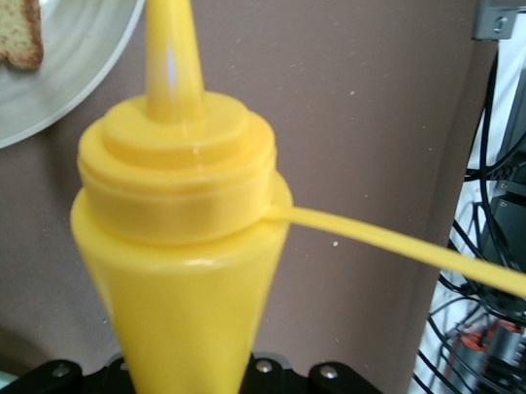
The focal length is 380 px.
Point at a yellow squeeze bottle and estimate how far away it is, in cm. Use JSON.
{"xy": [180, 246], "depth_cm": 7.1}
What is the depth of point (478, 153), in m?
0.347
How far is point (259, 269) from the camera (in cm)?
8.0
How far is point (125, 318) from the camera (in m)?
0.080
